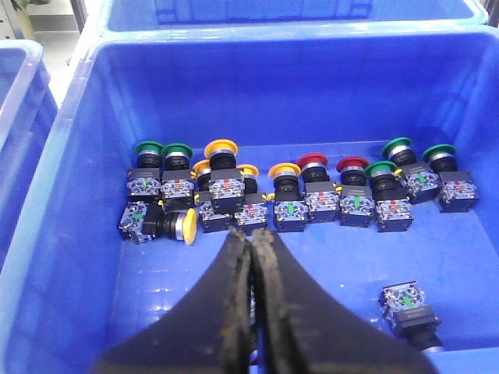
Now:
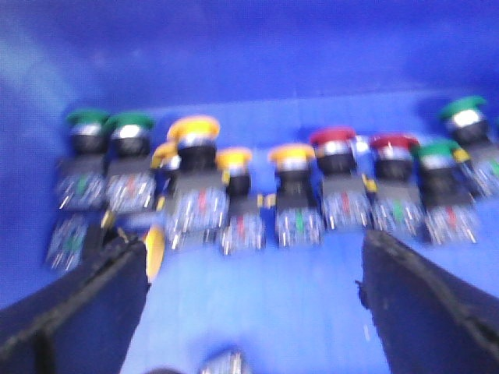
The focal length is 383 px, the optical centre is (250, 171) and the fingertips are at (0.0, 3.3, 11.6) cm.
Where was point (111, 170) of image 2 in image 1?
[165, 176]
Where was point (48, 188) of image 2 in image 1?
[123, 185]
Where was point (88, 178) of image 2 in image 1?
[149, 179]
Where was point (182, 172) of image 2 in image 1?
[213, 170]
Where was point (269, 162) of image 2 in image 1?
[269, 177]
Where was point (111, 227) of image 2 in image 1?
[163, 210]
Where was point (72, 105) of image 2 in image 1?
[140, 141]
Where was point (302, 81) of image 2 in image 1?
[291, 129]
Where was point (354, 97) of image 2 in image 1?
[326, 144]
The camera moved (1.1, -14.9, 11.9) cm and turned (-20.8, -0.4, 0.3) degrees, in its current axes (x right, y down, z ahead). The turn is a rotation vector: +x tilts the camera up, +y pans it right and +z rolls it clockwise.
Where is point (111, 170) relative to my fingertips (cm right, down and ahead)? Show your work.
In image 1: (165, 176)
Lens distortion: small
Corrected for the turn = (165, 176) rotated by (20.8, 0.4, -0.3) degrees = (162, 32)
Parallax in y = 32 - 170 = -138 px
Pixels from centre = 32 - 171 = -139 px
Depth = (focal length · move down - pixels from centre · move ahead) / parallax = (383 · (-14.9) - (-139) · 11.9) / (-138) = (-5706.7 - (-1654.1)) / (-138) = -4052.6 / (-138) = 29.4 cm
Right of the camera ≈ -10.5 cm
Down from the camera ≈ -0.1 cm
Offset = (right, down, depth) - fingertips = (-10.5, -0.1, 29.4) - (0.0, 3.3, 11.6) = (-10.5, -3.4, 17.8) cm
Would closing now pinch that exact spot? no
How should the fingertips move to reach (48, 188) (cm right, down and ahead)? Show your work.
In image 1: (123, 185)
Lens distortion: small
Corrected for the turn = (123, 185) rotated by (20.8, 0.4, -0.3) degrees = (119, 42)
Parallax in y = 42 - 188 = -146 px
Pixels from centre = 42 - 171 = -129 px
Depth = (focal length · move down - pixels from centre · move ahead) / parallax = (383 · (-14.9) - (-129) · 11.9) / (-146) = (-5706.7 - (-1535.1)) / (-146) = -4171.6 / (-146) = 28.6 cm
Right of the camera ≈ -14.9 cm
Down from the camera ≈ 1.3 cm
Offset = (right, down, depth) - fingertips = (-14.9, 1.3, 28.6) - (0.0, 3.3, 11.6) = (-14.9, -2.0, 17.0) cm
Would closing now pinch that exact spot? no
